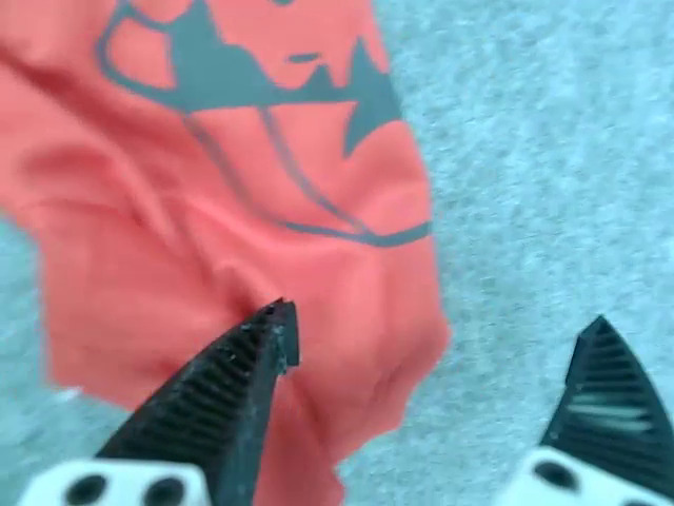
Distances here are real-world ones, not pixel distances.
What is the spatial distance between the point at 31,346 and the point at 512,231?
185mm

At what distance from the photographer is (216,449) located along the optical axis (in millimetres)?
82

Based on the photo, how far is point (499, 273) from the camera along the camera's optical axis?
0.660 feet

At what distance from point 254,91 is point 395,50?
4.8 cm

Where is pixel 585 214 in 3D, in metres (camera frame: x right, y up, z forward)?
(0.104, 0.013, 0.198)

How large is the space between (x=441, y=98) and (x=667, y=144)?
0.101 meters

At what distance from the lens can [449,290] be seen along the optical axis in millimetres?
199

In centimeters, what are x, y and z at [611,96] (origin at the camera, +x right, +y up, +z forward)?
(10.5, 5.6, 17.9)

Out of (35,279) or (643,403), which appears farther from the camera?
(35,279)

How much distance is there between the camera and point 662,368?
24.7 centimetres

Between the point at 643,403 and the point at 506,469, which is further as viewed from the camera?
the point at 506,469

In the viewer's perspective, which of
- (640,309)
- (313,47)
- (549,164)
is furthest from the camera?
(640,309)

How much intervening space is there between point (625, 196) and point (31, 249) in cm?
22.4

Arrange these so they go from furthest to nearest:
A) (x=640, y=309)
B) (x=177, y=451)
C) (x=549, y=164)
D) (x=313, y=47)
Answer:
(x=640, y=309), (x=549, y=164), (x=313, y=47), (x=177, y=451)

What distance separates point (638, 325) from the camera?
0.763 feet

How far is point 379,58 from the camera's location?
0.157m

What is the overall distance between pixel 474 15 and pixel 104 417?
19.9cm

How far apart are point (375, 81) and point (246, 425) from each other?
0.116 m

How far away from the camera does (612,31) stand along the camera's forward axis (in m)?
0.170

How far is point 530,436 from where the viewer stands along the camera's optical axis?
25.1 centimetres

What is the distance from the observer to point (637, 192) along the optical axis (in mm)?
199

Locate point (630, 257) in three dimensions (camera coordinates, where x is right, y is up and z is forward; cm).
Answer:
(13.3, -0.5, 21.4)

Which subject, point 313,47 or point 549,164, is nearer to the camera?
point 313,47
